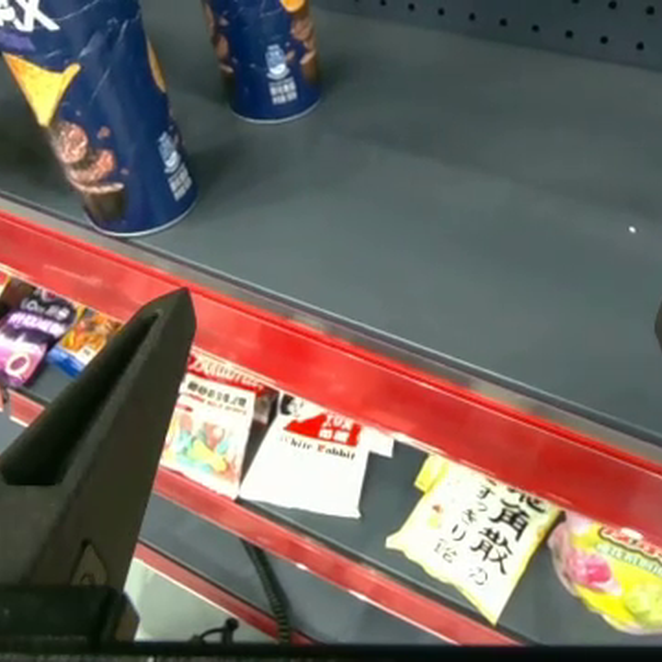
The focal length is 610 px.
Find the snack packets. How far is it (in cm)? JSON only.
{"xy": [490, 525], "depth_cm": 62.7}
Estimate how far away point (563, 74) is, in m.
0.435
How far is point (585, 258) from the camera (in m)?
0.318
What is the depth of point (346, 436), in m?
0.680
